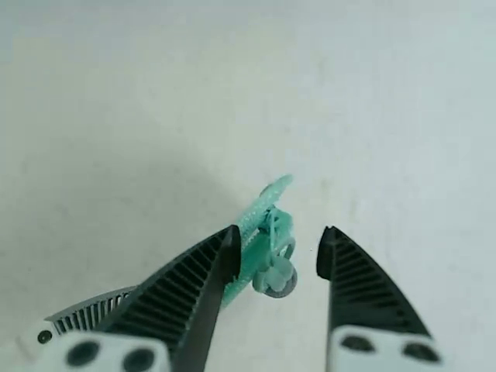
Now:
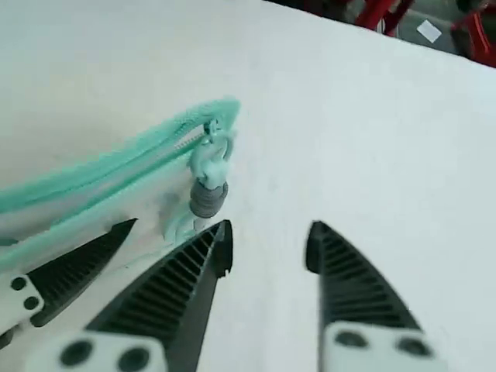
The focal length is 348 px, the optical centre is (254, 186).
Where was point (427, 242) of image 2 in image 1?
out of view
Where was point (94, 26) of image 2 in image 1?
[130, 47]
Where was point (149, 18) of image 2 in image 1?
[184, 24]
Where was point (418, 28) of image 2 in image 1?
out of view
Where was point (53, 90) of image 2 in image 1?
[103, 127]
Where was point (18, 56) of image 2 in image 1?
[63, 97]
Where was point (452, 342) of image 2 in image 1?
out of view
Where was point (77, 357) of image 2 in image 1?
on the gripper
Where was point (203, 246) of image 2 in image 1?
on the gripper
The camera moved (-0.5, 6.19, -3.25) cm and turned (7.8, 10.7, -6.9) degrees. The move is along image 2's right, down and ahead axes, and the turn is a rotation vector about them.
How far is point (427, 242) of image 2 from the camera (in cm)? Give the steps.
In image 1: out of view, so can't triangulate
Estimated depth ≈ 41.8 cm
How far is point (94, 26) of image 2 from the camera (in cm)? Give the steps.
In image 1: (130, 47)
Lens distortion: small
Without the rotation = (130, 47) rotated by (-7.8, -10.7, 6.9) degrees = (75, 72)
Disparity in y = 72 − 26 = 46 px
Pixels from centre = 72 − 186 = -114 px
Depth = (focal length × move down − pixels from centre × move ahead) ÷ disparity = (348 × 6.19 − (-114) × (-3.25)) ÷ 46 = (2154.12 − 370.5) ÷ 46 = 1783.62 ÷ 46 = 38.8 cm
